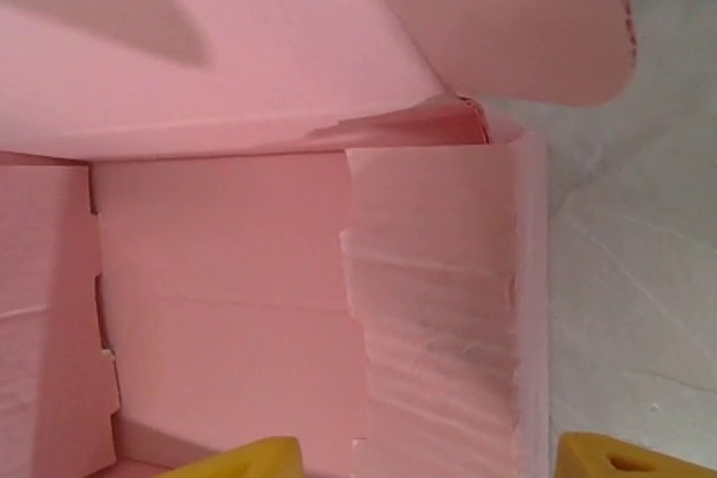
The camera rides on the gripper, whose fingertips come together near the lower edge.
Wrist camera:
the paper box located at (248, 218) horizontal side vs hand:
Left
the paper box camera distance:
17.7 centimetres
